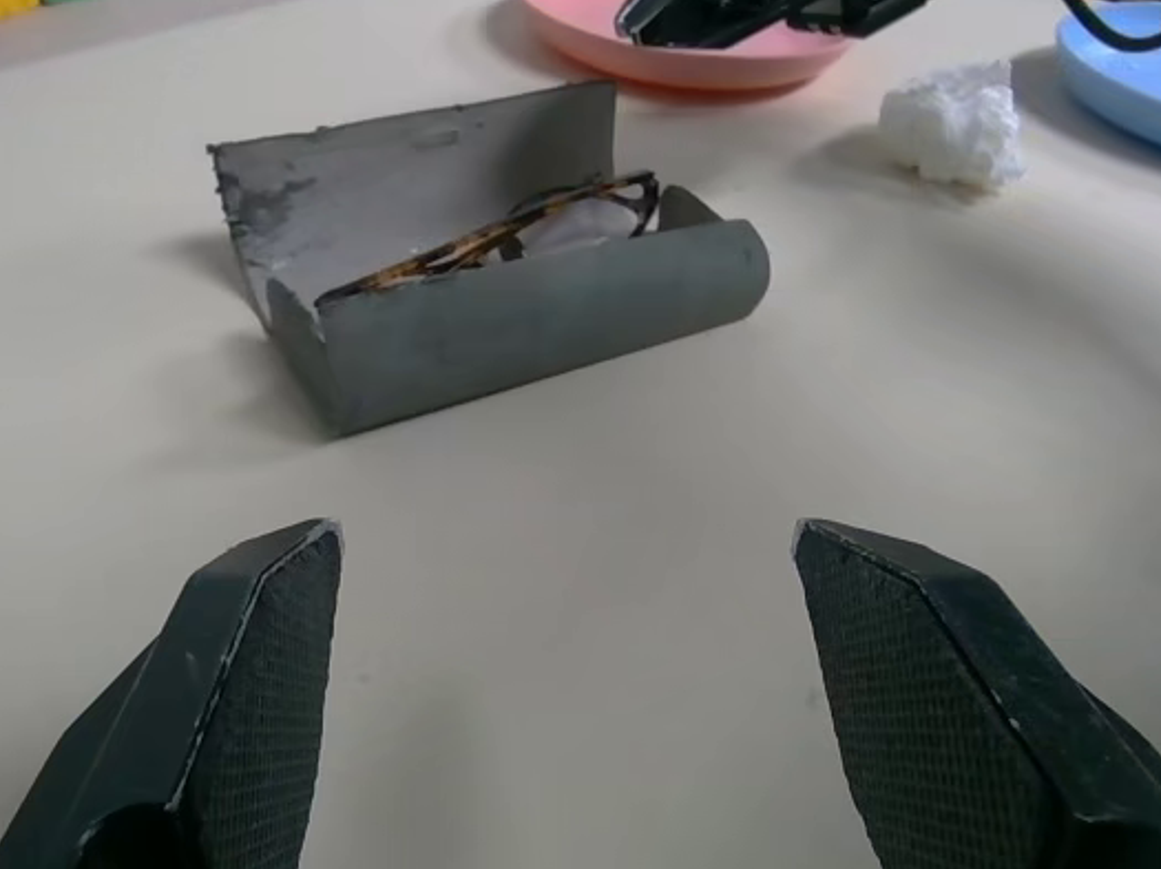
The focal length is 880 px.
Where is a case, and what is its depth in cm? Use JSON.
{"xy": [511, 346], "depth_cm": 26.0}
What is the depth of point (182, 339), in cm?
28.0
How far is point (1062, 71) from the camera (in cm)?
44.5
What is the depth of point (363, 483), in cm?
23.5
